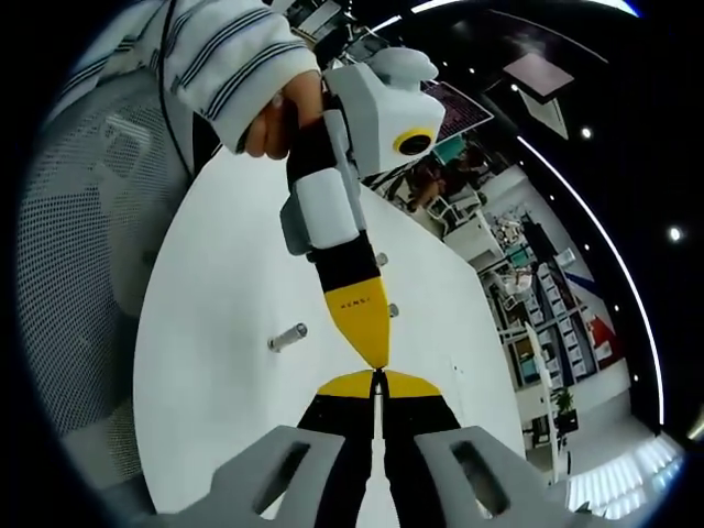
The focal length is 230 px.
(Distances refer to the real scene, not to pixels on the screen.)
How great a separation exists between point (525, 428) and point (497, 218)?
4.86m

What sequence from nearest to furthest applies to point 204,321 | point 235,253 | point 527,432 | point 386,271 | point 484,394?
point 204,321 → point 235,253 → point 386,271 → point 484,394 → point 527,432

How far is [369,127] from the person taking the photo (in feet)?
0.36

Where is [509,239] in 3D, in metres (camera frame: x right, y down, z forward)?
(2.727, -0.577, 3.825)

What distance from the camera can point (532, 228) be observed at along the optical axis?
3085 millimetres

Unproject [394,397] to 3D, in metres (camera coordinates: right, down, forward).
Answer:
(0.011, 0.052, 0.085)

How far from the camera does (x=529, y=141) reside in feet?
11.67

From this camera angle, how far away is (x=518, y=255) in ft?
10.74

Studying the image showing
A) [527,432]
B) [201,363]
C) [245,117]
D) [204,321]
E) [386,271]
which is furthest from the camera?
[527,432]

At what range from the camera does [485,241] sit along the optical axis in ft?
10.58

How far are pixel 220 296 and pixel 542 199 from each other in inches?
260.28

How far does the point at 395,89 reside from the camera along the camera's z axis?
9.9 cm

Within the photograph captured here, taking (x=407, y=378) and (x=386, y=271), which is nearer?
(x=407, y=378)

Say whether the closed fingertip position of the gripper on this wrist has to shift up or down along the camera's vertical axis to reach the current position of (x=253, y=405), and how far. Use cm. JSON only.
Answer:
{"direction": "down", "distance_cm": 7.2}

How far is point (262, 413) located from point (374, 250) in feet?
1.21

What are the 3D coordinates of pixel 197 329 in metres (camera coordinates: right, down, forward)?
(-0.165, 0.058, 0.179)

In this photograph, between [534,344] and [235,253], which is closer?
[235,253]

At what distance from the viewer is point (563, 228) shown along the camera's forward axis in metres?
4.00

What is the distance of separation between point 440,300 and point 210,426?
1.902ft

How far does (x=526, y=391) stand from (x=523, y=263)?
2180 millimetres

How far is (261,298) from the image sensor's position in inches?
9.87

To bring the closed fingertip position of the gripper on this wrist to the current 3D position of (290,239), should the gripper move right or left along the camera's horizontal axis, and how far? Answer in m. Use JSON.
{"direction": "left", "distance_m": 0.045}

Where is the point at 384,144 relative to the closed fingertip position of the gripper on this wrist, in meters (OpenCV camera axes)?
(0.007, -0.138, 0.002)

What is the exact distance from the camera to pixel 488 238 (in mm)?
3174

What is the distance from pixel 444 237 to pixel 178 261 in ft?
12.21

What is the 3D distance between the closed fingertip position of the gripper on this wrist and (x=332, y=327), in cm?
19.0
